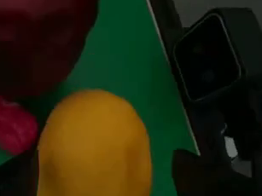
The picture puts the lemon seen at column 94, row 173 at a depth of 0.107 metres.
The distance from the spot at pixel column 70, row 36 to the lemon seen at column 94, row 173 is 0.054 metres.
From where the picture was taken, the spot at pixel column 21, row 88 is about 0.114 metres away.
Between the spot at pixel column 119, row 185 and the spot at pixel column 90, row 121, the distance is 0.028 metres.
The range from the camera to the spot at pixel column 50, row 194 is 0.111 metres.
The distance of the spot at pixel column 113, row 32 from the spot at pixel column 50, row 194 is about 0.122 metres.
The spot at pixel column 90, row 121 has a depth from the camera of 0.114 metres.
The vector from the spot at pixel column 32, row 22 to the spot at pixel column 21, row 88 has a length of 0.035 metres.
